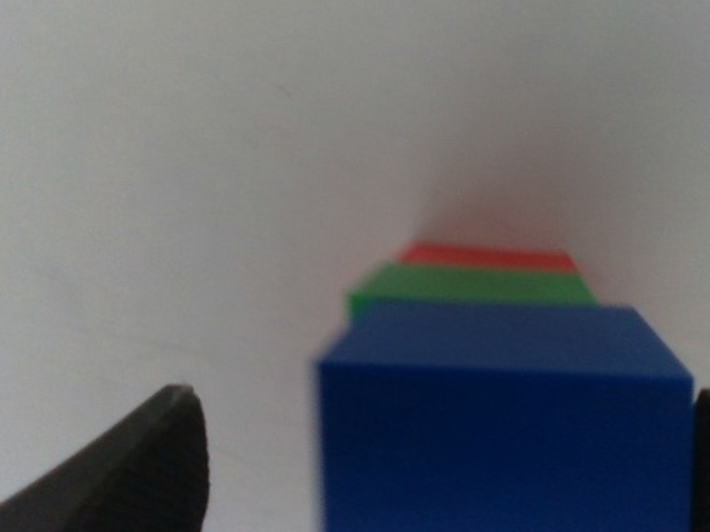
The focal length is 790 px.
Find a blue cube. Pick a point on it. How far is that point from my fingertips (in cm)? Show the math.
Where the fingertips would meet: at (442, 444), depth ≈ 11.9 cm
Blue cube: at (509, 409), depth ≈ 11.3 cm
Ahead = object depth - fingertip depth = 11.3 - 11.9 = -0.6 cm
Right of the fingertips ≈ 0.9 cm
Down from the fingertips ≈ -0.6 cm
Straight-line distance = sqrt(ahead^2 + right^2 + down^2) = sqrt((-0.6)^2 + 0.9^2 + (-0.6)^2) = 1.2 cm
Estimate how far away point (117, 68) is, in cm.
24.6
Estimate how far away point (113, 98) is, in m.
0.247
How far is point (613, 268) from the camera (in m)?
0.239
